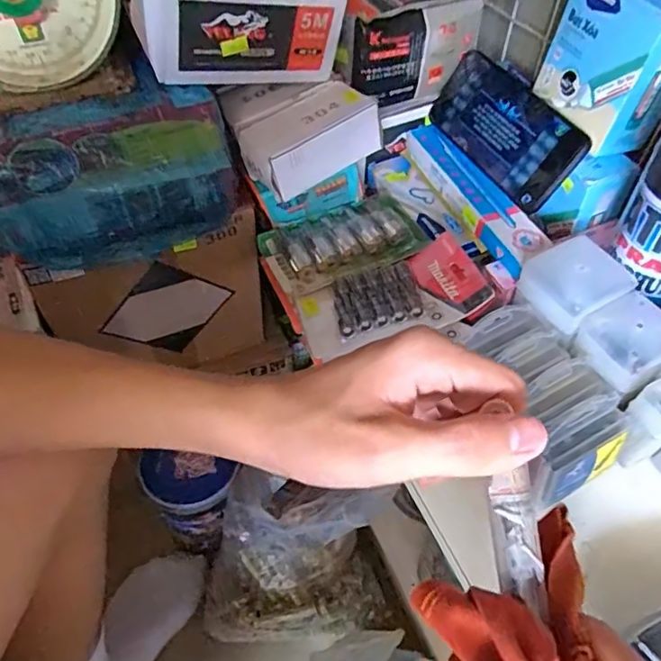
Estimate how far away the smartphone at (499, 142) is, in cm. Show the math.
Edges: (447, 81), (563, 180)
Actual size across the line of sight: about 13.8 cm
Size in the image = sqrt((563 - 447)^2 + (180 - 81)^2) = 153 px
Focal length: about 560 px
Distance from the camera = focal length * actual size / size in the image = 560 * 13.8 / 153 = 50.5 cm
